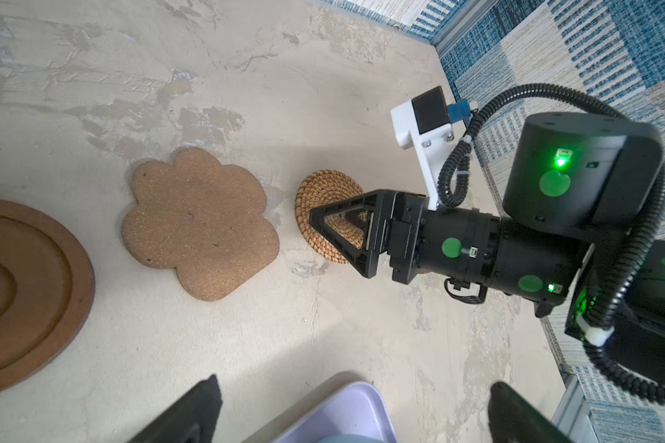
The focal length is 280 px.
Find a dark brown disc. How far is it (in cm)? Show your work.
Position in the image: (34, 286)
Edges: (33, 209), (33, 372)
Span in pixels = 372 - 209 = 163 px
Actual span: about 9.4 cm
Depth = focal length * actual span / span in pixels = 280 * 9.4 / 163 = 16.1 cm
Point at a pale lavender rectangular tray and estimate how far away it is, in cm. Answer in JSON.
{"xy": [353, 411], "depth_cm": 27.2}
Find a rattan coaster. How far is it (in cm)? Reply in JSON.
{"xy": [328, 186], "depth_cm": 32.6}
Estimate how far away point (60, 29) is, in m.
0.223
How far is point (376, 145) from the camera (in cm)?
40.3
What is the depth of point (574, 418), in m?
0.517
